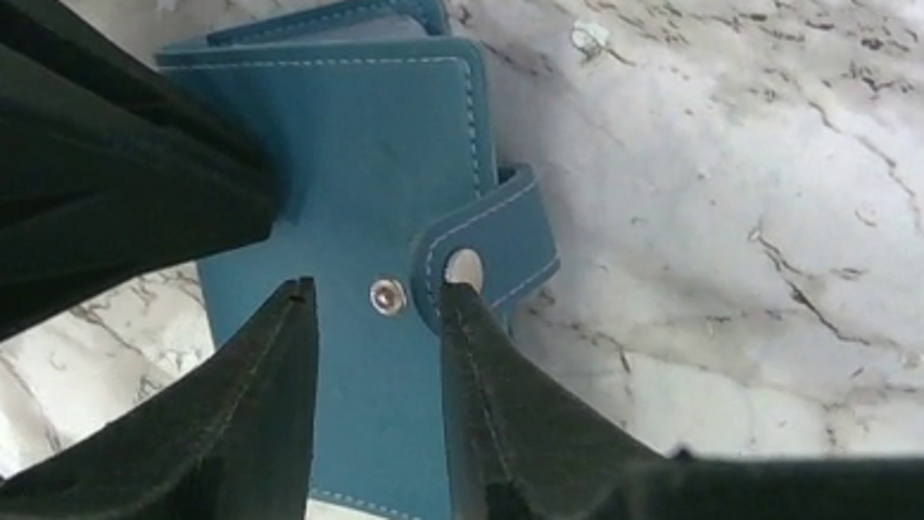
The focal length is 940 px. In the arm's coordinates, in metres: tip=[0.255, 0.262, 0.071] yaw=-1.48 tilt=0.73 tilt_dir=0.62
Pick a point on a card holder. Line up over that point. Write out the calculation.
Card holder: pixel (362, 91)
Going straight down, the gripper lands at: (415, 272)
Error right in the image: about -0.018 m
Error up in the image: about 0.029 m
Image right, in the arm's axes = (cos(yaw), sin(yaw)) = (cos(-1.48), sin(-1.48)) = (0.091, -0.996)
Image up, in the arm's axes = (-sin(yaw), cos(yaw)) = (0.996, 0.091)
Move = error right * image right + error up * image up = -0.018 * (0.091, -0.996) + 0.029 * (0.996, 0.091) = (0.027, 0.021) m
New position = tip + move = (0.255, 0.262) + (0.027, 0.021) = (0.282, 0.283) m
Length of the move = sqrt(0.027^2 + 0.021^2) = 0.034 m
Lined up before moving (within 0.02 m)? 0.034 >= 0.02, so no
